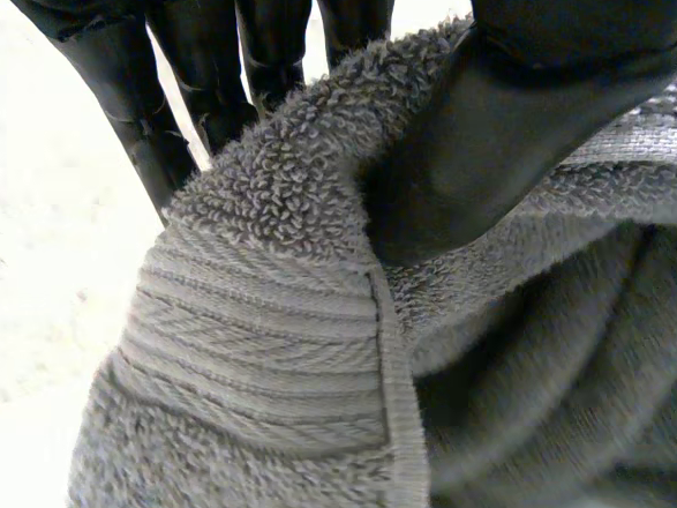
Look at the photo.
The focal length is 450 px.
The picture puts the surface at (50, 485) at a depth of 0.37 m.
The estimated depth of the surface at (0, 206) from the camera is 0.53 m.
The surface at (92, 296) is at a depth of 0.57 m.
Looking through the camera, the surface at (0, 117) is about 0.53 m away.
The camera's distance to the surface at (84, 382) comes out to 0.55 m.
